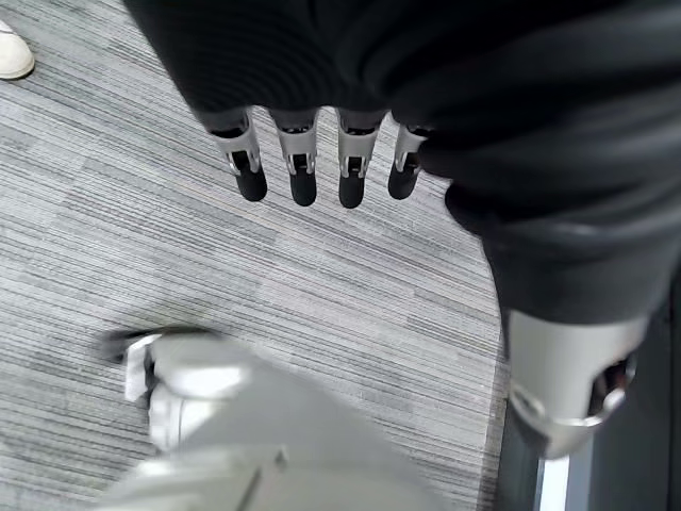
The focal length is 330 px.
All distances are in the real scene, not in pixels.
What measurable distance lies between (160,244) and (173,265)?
0.044 metres

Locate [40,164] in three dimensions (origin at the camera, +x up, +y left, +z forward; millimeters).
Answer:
(181, 502, 538)

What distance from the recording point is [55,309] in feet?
1.667

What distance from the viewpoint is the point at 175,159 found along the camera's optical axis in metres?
0.610

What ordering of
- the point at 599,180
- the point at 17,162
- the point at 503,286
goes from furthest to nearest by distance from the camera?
the point at 17,162 > the point at 503,286 > the point at 599,180

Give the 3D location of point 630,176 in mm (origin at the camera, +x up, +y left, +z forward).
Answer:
(12, -34, 40)

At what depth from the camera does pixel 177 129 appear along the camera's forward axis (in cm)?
62.1

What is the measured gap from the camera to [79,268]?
20.82 inches

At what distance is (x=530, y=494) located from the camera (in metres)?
0.578

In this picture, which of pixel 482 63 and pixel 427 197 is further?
pixel 427 197

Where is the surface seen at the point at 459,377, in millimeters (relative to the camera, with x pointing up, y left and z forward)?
(-223, -240, 729)

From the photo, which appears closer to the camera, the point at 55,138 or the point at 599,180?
the point at 599,180

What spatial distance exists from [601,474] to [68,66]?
1219 millimetres

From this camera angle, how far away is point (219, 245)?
23.97 inches

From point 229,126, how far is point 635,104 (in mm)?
104

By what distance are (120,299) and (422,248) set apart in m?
0.590

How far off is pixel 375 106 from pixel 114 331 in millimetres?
594

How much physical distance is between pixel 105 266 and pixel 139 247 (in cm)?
5.8

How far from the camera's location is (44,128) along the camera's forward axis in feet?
1.800

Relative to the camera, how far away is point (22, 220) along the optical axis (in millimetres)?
515

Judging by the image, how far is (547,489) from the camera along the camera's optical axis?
1.890 feet

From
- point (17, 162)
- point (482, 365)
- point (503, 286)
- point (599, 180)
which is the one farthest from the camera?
point (482, 365)
